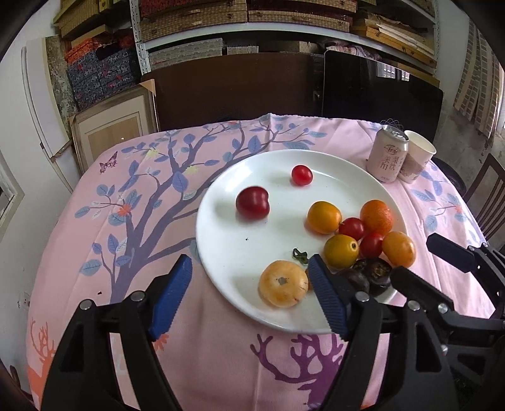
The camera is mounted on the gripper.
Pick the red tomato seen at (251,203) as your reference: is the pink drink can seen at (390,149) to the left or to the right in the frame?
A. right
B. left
A
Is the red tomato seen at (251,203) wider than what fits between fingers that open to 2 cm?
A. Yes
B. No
A
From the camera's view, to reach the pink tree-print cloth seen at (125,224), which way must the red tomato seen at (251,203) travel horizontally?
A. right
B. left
B
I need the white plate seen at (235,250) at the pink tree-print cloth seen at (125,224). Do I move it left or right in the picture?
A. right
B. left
B
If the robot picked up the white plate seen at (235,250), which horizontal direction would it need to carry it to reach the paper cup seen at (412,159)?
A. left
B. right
B
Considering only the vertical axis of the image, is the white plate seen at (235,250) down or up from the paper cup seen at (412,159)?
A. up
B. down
B
